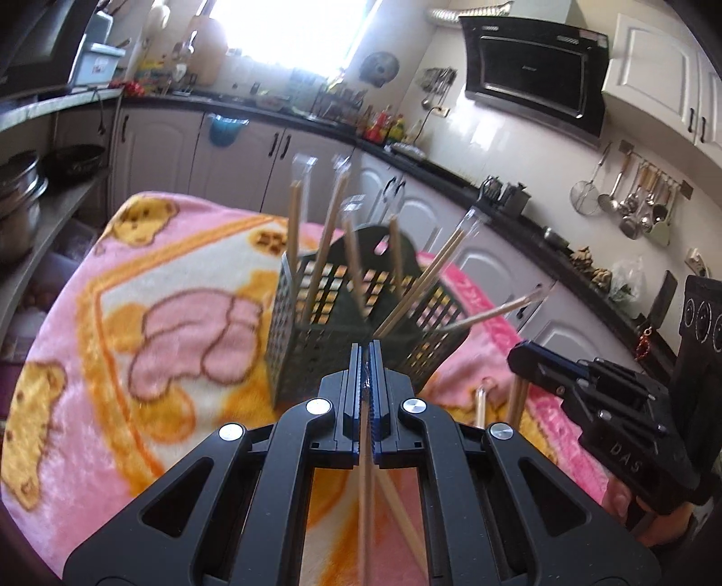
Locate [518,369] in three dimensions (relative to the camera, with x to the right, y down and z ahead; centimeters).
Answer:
(9.2, 4.8, 13.8)

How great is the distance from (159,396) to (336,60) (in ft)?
6.96

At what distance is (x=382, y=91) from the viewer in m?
1.71

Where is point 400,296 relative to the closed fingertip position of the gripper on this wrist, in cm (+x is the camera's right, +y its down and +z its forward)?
(3.8, -2.6, 13.1)

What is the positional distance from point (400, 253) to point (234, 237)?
31.4 centimetres

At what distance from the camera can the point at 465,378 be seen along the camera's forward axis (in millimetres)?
365

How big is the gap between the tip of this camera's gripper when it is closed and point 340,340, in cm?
7.4

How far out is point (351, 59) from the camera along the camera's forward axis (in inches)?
57.52

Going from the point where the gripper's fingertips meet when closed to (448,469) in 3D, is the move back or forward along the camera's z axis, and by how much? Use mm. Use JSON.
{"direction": "back", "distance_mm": 78}

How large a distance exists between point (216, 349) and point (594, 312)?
32.52 inches

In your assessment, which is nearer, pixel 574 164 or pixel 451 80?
pixel 574 164

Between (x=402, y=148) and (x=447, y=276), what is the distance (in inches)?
34.22

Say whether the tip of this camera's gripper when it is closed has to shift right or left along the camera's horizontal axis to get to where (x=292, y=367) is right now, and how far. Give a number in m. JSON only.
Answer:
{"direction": "left", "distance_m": 0.053}

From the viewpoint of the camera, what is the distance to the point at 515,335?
52.6 centimetres

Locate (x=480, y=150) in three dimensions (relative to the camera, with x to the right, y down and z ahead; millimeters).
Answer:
(703, -805, 1384)

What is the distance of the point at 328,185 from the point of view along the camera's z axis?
1.49 metres

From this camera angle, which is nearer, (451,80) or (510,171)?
(510,171)

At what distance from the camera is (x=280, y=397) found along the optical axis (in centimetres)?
22.9

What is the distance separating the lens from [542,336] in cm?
68.7

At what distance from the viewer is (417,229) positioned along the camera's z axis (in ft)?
3.58

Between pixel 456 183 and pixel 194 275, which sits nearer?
pixel 194 275

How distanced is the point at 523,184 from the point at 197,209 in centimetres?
142.9

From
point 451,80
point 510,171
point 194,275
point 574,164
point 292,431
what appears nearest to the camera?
point 292,431

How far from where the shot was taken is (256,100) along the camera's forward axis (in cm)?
129.2

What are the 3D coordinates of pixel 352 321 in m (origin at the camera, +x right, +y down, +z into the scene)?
(-0.007, 0.029, 0.235)

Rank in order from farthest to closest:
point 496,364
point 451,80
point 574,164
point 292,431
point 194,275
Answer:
point 451,80 > point 574,164 > point 496,364 > point 194,275 > point 292,431

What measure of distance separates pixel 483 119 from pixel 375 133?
27.22 inches
